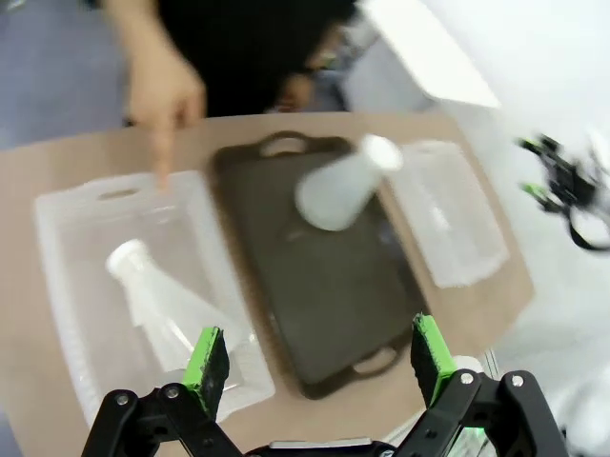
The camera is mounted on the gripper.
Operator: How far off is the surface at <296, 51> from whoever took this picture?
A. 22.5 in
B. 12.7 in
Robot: A. 22.5 in
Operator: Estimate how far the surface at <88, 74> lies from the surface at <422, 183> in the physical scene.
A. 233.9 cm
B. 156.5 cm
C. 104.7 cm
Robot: B. 156.5 cm
